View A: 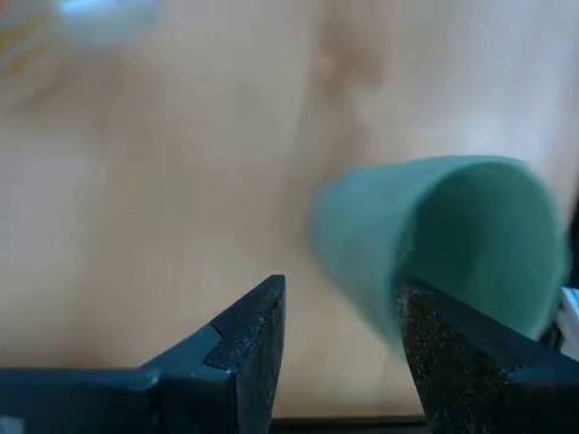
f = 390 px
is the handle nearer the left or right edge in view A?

Left.

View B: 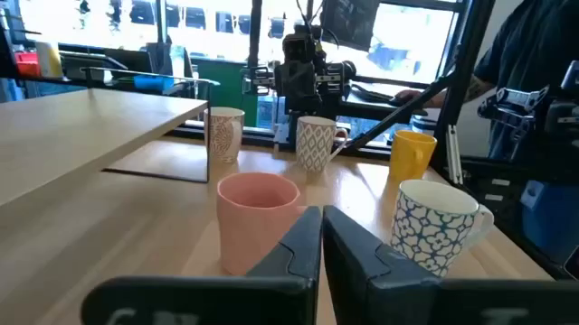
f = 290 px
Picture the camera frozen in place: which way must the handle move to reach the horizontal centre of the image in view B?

Left.

